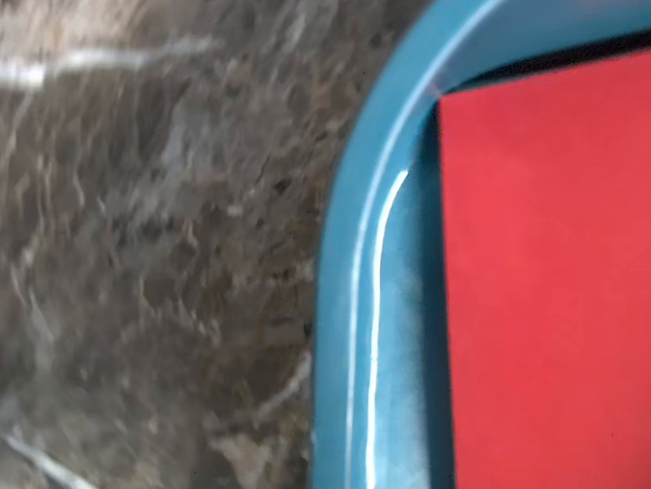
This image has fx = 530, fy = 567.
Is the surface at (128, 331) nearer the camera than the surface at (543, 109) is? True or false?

False.

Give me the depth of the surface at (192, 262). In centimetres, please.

Approx. 13.3cm.

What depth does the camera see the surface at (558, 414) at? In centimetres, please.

Approx. 10.5cm.

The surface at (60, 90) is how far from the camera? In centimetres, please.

Approx. 12.7cm.

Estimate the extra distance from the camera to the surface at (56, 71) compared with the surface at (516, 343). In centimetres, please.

Approx. 2.0cm.

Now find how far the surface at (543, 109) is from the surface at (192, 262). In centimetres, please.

Approx. 8.5cm.

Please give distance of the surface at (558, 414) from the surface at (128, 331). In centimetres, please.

Approx. 10.2cm.

